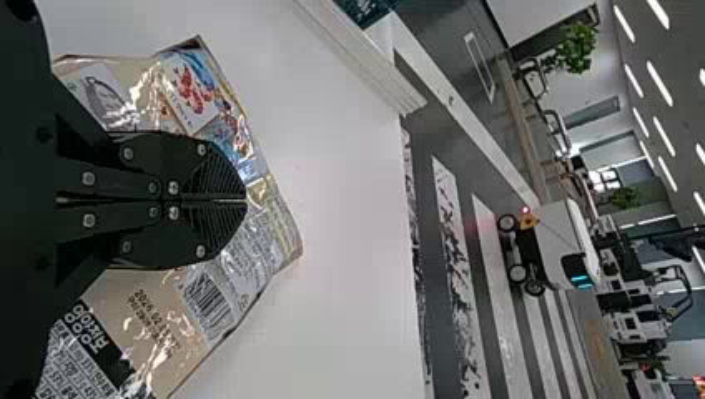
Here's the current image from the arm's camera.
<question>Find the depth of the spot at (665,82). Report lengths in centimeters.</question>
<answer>721</answer>
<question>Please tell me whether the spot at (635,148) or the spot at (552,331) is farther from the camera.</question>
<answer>spot at (635,148)</answer>
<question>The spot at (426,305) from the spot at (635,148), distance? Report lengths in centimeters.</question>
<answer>1192</answer>
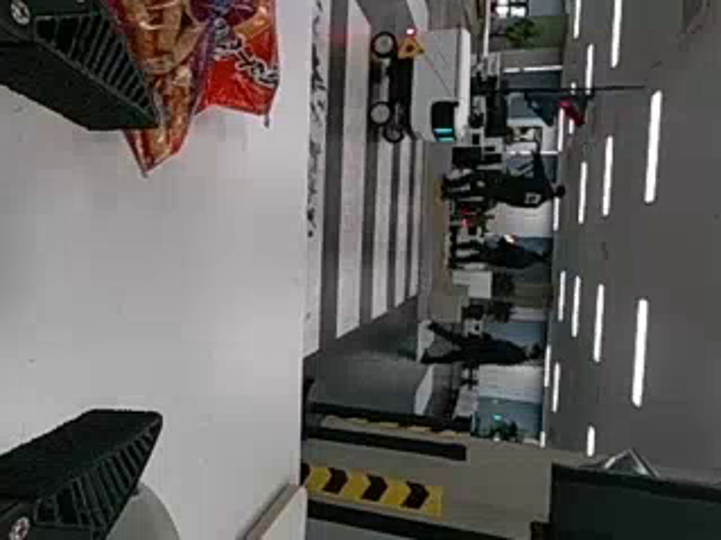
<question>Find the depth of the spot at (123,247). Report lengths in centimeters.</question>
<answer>31</answer>
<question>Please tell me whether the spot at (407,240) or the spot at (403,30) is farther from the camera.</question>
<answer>spot at (407,240)</answer>
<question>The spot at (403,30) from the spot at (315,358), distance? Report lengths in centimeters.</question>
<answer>347</answer>
